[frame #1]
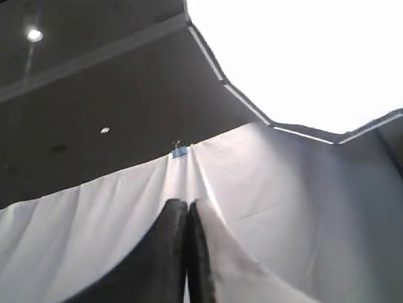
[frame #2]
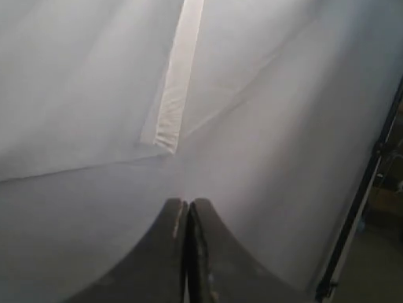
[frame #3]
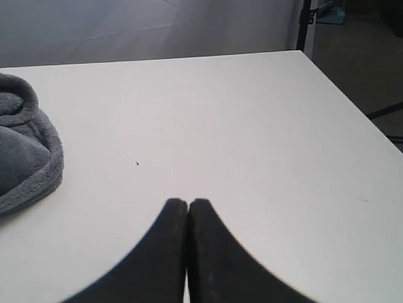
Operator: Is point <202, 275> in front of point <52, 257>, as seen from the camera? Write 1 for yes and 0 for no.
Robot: 1
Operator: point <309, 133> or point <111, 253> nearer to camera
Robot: Point <111, 253>
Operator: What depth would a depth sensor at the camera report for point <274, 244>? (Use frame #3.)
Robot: 0.35 meters
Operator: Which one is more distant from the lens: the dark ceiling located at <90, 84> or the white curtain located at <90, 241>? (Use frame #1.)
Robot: The dark ceiling
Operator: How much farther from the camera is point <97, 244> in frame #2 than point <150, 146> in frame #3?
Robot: 0.65 meters
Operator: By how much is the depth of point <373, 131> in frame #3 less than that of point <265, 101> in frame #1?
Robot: 0.74 meters
